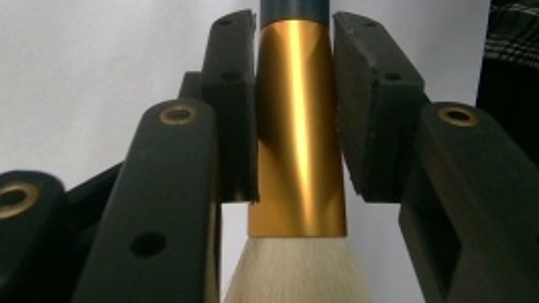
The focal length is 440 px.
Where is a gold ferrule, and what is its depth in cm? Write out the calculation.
Position in the image: (300, 210)
Edge pixels: (296, 21), (296, 236)
Span in the image = 236 − 21 = 215 px
Real span ≈ 4.2 cm
Distance = focal length × real span / span in the image = 440 × 4.2 / 215 = 8.6 cm
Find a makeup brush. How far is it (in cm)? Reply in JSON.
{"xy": [295, 293], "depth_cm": 7.7}
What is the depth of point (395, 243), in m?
0.173
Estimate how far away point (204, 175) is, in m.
0.062
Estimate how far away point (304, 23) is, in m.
0.090
